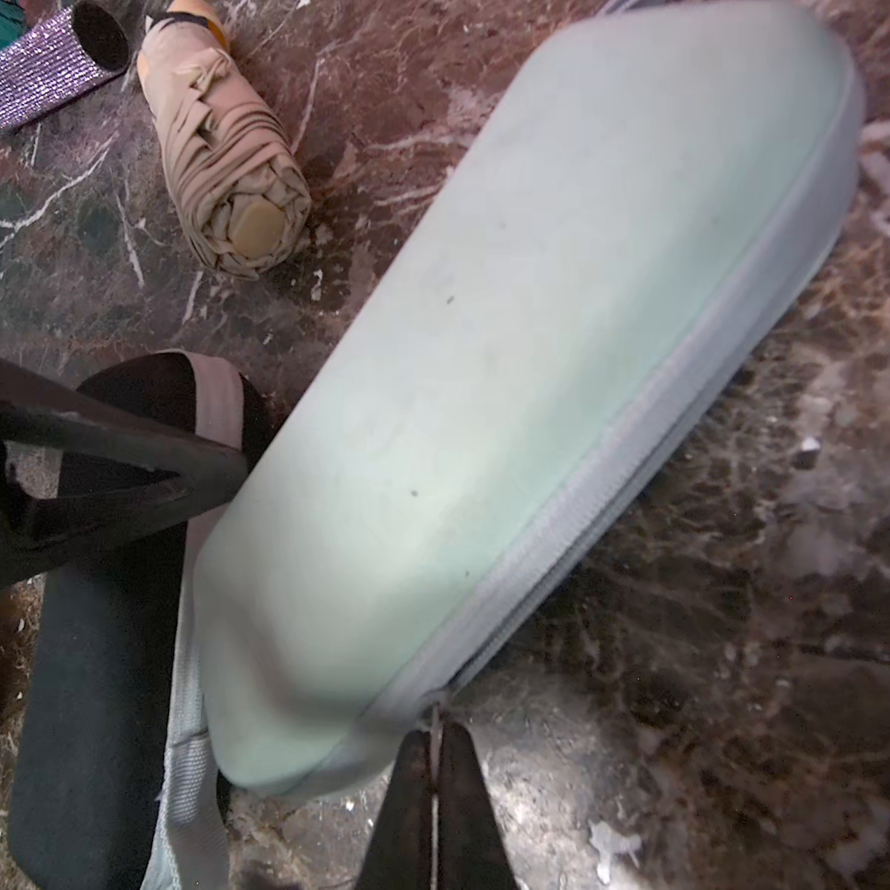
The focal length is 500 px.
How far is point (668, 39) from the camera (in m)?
0.09
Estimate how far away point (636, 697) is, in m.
0.12
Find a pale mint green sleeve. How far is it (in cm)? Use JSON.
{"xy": [496, 371], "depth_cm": 9.1}
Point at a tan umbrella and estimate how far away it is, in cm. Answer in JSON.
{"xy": [219, 156], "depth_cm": 18.5}
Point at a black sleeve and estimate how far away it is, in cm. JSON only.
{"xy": [104, 692], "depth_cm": 16.0}
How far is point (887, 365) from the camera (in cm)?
10.4
